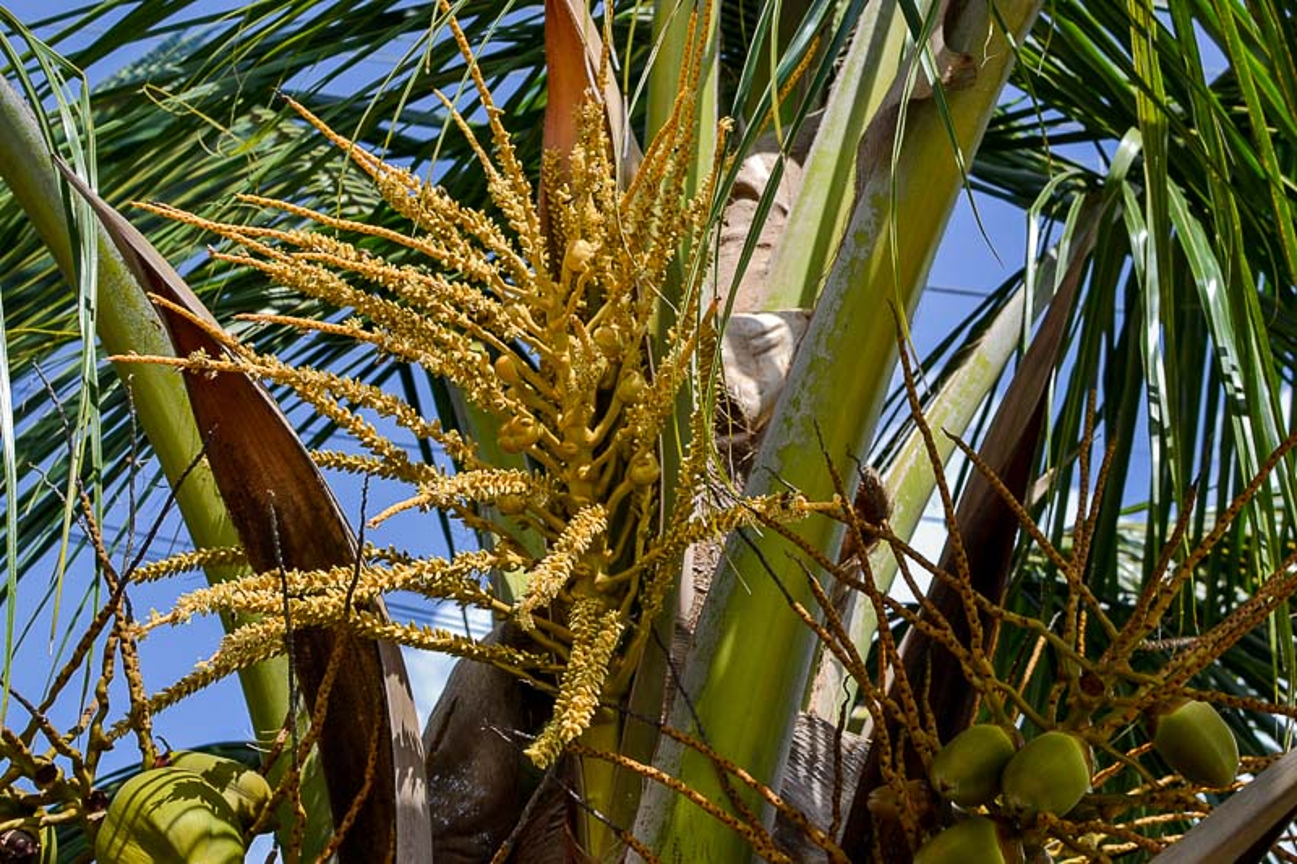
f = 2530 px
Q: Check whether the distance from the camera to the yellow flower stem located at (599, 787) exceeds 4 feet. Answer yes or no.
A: Yes
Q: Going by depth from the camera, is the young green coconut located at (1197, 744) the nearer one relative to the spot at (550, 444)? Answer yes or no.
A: Yes
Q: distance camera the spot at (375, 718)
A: 7.5 feet
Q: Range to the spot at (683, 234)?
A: 8.0 feet
